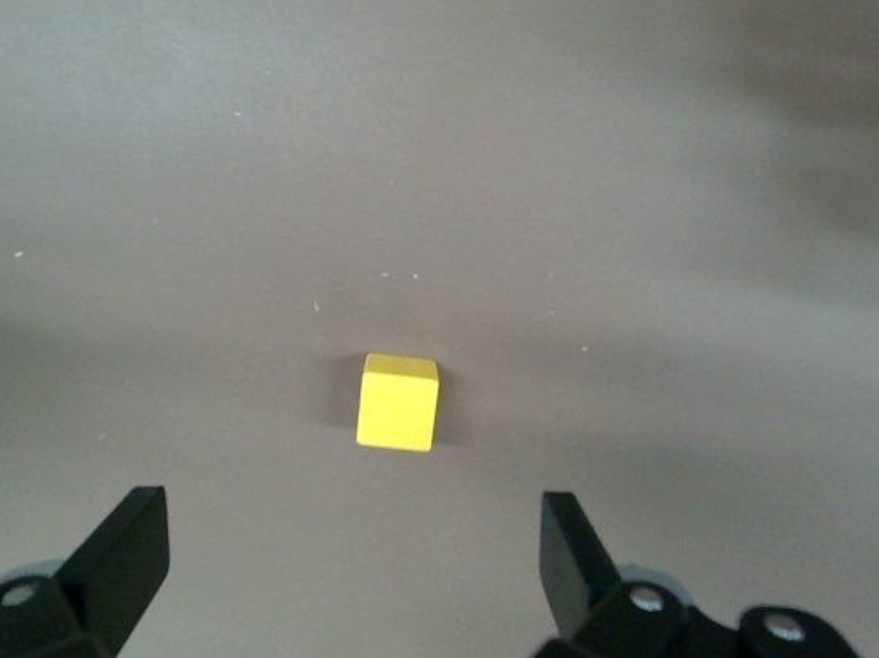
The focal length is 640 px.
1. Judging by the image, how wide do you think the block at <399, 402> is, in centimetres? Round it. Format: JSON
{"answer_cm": 5}
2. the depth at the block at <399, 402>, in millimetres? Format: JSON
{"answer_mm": 410}
